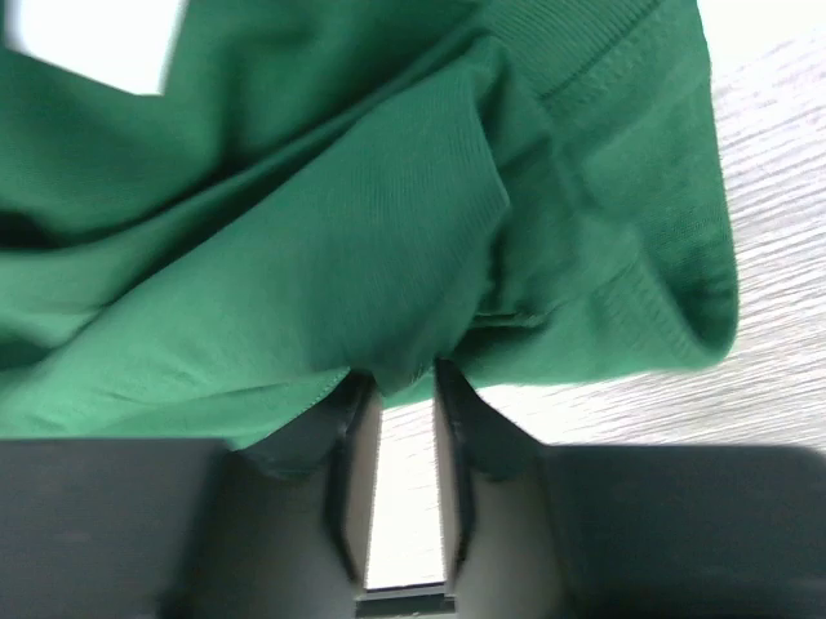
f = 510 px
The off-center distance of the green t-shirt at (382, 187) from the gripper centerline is 0.5 cm to the left.
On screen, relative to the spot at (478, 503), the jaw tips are higher.
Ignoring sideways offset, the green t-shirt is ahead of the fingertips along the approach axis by 1.9 cm.
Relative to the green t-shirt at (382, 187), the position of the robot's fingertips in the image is lower.
